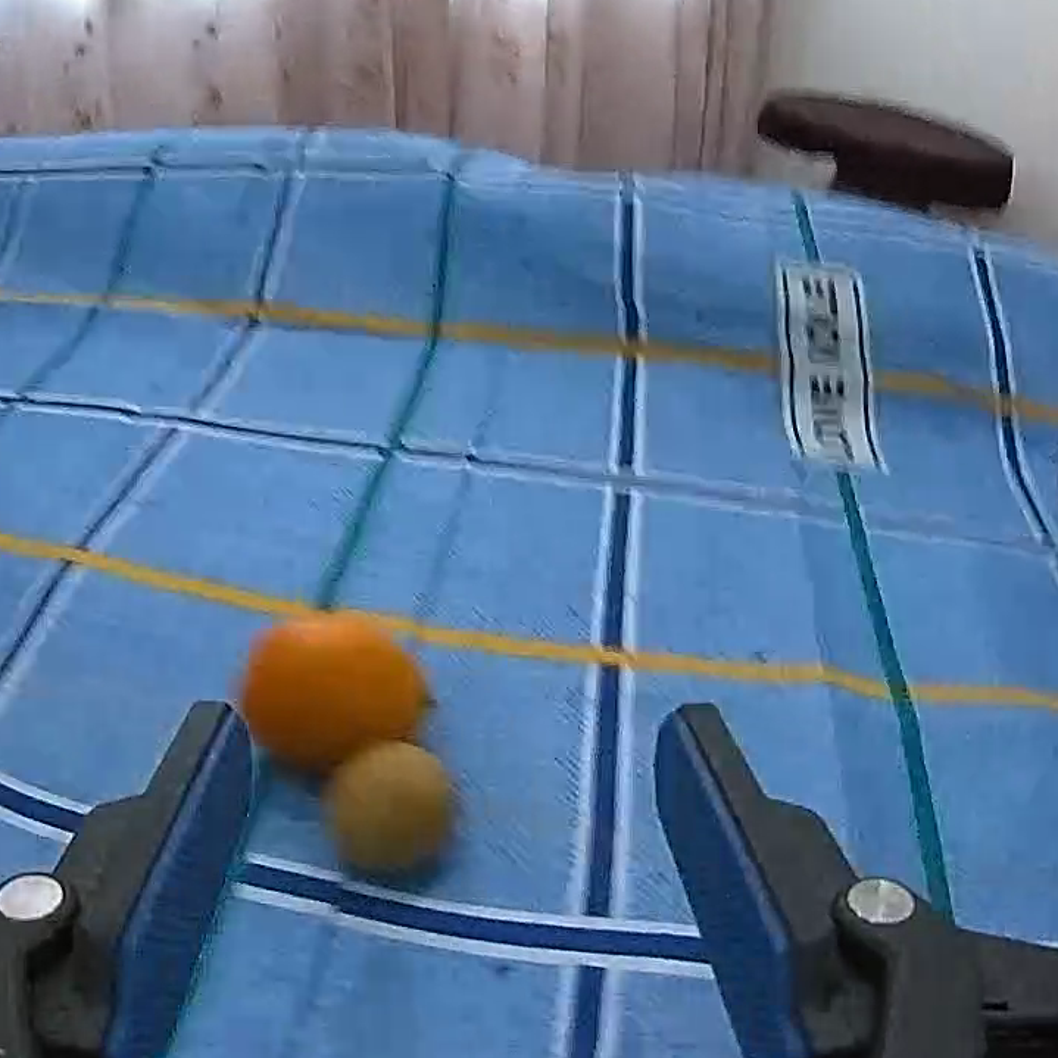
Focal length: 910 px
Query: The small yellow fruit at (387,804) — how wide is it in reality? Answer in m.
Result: The small yellow fruit at (387,804): about 0.026 metres.
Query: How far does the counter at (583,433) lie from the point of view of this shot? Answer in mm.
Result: Estimated at 305 millimetres.
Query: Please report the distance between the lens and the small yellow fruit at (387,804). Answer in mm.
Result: About 167 millimetres.
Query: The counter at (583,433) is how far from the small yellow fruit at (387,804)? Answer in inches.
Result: Estimated: 6.7 inches.
